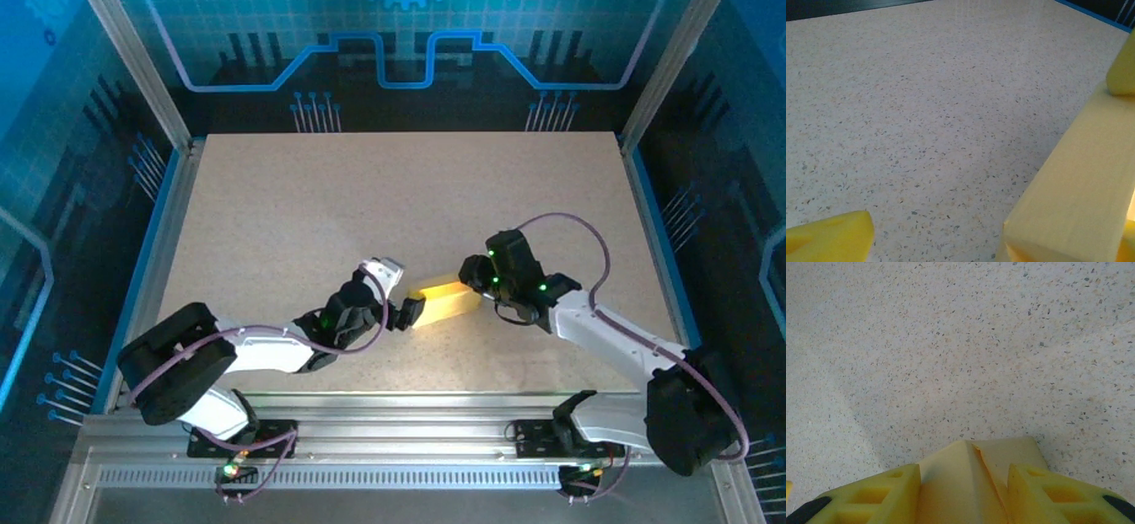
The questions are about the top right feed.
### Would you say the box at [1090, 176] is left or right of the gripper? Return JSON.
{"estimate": "right"}

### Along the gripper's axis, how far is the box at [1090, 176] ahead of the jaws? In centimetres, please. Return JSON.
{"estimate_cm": 1.0}

